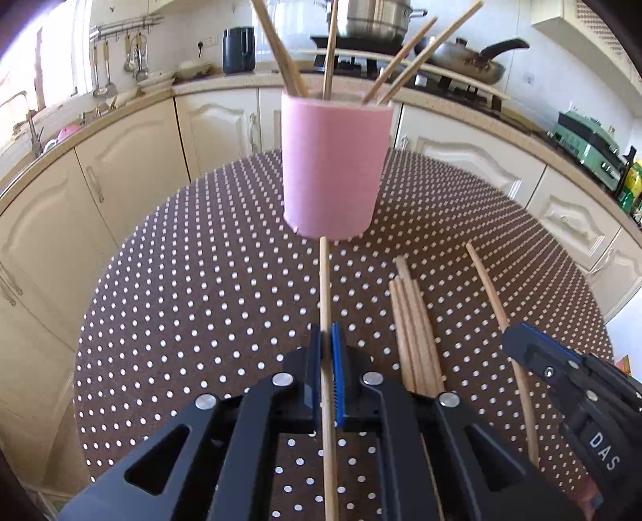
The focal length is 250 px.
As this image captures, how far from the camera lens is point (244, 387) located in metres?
0.12

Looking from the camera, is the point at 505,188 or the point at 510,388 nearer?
the point at 510,388

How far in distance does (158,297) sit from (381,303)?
163 mm

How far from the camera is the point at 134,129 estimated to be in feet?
1.81

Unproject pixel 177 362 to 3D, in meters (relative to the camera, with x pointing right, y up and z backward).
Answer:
(-0.090, -0.058, -0.125)

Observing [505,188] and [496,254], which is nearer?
[496,254]

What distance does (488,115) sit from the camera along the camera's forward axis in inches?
17.14

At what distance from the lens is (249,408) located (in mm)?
64

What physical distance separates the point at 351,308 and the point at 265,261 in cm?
7.3

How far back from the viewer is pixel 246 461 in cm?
4.4

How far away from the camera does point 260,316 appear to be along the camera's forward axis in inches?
6.00

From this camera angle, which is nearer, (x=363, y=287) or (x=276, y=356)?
(x=276, y=356)

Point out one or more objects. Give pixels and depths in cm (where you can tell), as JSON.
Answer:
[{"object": "round brown dotted table", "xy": [201, 281], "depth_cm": 16.7}, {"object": "chopstick", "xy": [324, 281]}, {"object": "pink cup", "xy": [335, 168], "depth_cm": 15.4}, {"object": "green appliance", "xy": [590, 144]}]

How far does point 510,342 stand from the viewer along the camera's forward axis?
0.10m

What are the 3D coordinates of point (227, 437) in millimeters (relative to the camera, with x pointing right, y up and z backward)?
(-31, -55, -62)

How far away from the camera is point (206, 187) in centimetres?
25.1

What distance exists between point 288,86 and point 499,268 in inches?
9.30

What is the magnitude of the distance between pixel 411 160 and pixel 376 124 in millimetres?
235
